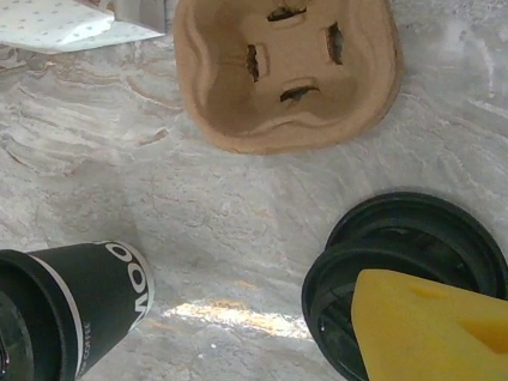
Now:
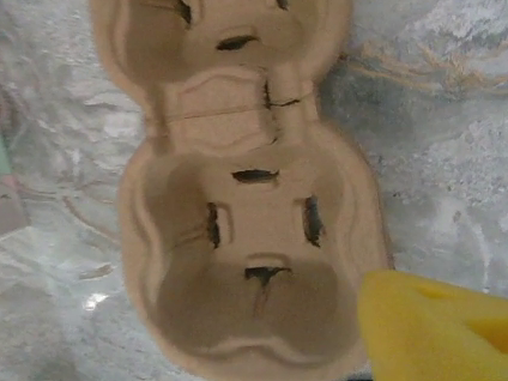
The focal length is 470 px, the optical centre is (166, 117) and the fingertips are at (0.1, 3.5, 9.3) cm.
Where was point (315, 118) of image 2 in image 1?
out of view
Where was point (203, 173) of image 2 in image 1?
[244, 19]
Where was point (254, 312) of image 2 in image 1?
[287, 108]
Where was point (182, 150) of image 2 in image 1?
out of view
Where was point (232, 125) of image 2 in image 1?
out of view
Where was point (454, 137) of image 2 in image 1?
out of view
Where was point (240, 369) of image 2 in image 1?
[275, 137]
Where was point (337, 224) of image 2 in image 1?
[349, 8]
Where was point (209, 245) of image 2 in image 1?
[249, 76]
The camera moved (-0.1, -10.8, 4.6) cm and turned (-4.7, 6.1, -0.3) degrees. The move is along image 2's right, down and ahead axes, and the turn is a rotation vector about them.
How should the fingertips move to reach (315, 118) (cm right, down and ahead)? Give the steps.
Same point in image 1: out of view, so can't triangulate
Depth ≈ 17.2 cm
Right of the camera = (x − centre x) × depth ÷ focal length = (315 − 166) × 17.2 ÷ 470 = 5.5 cm
Down from the camera = (y − centre y) × depth ÷ focal length = (118 − 117) × 17.2 ÷ 470 = 0.0 cm
From the fingertips = (right, down, depth) − fingertips = (5.5, 0.0, 17.2) − (0.1, 3.5, 9.3) = (5.4, -3.5, 7.9) cm
Is that point where the fingertips would close? no
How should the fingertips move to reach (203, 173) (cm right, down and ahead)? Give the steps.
Same point in image 1: (244, 19)
Lens distortion: small
Corrected for the turn = (244, 19) rotated by (4.7, -6.1, 0.3) degrees = (195, -20)
Disparity in y = -20 − 173 = -193 px
Pixels from centre = -20 − 117 = -137 px
Depth = (focal length × move down − pixels from centre × move ahead) ÷ disparity = (470 × (-10.8) − (-137) × 4.6) ÷ (-193) = (-5076 − (-630.2)) ÷ (-193) = -4445.8 ÷ (-193) = 23.0 cm
Right of the camera = (x − centre x) × depth ÷ focal length = (203 − 166) × 23.0 ÷ 470 = 1.8 cm
Down from the camera = (y − centre y) × depth ÷ focal length = (173 − 117) × 23.0 ÷ 470 = 2.7 cm
From the fingertips = (right, down, depth) − fingertips = (1.8, 2.7, 23.0) − (0.1, 3.5, 9.3) = (1.7, -0.8, 13.7) cm
Is that point where the fingertips would close? no
